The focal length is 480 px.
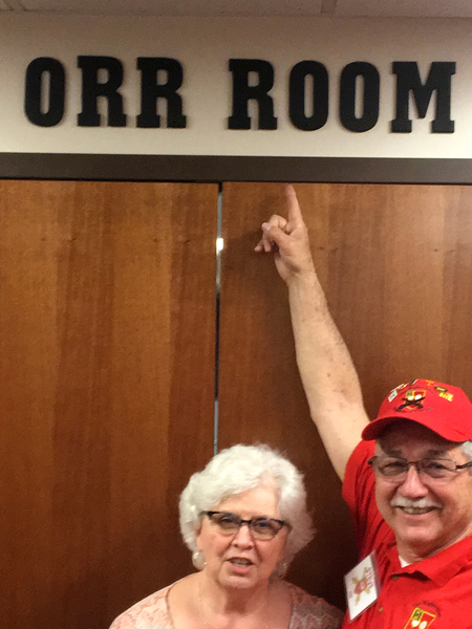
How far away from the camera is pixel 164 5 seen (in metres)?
1.51

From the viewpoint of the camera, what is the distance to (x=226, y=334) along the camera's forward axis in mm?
1550

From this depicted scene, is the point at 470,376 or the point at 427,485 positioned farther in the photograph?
the point at 470,376

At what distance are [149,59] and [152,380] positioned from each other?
1029 mm

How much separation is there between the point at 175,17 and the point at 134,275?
33.4 inches

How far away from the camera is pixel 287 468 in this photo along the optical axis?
126 cm

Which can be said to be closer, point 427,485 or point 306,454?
point 427,485

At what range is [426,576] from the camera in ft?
3.29

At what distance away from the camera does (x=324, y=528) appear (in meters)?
1.54

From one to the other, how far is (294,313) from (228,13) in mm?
996

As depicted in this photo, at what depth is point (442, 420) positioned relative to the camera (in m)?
1.02

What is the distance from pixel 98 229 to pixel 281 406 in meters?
0.82

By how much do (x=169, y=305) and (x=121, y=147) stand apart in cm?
54

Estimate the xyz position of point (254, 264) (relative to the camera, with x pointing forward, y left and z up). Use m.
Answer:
(1.55, -0.06, 0.16)

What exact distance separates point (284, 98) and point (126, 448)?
4.07ft

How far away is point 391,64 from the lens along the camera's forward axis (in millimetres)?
1566

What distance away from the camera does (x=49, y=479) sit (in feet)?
5.02

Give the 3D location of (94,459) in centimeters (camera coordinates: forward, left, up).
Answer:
(153, 45, -46)

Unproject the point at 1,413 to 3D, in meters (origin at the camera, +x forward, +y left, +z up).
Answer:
(1.53, 0.74, -0.31)

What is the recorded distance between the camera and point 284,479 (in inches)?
48.4
